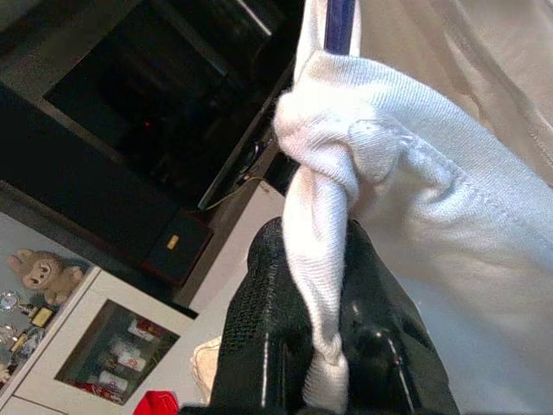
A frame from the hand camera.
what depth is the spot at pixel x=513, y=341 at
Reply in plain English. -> The distance from the camera to the spot at pixel x=513, y=341 is 0.103 m.
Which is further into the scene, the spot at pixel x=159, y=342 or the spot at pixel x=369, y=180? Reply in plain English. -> Comparing how far the spot at pixel x=159, y=342 and the spot at pixel x=369, y=180 are from the camera, the farther is the spot at pixel x=159, y=342.
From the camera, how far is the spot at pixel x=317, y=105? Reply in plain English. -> From the lens, the spot at pixel x=317, y=105 is about 0.069 m away.
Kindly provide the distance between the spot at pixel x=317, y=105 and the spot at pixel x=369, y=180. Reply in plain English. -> The distance separating the spot at pixel x=317, y=105 and the spot at pixel x=369, y=180 is roughly 0.018 m.
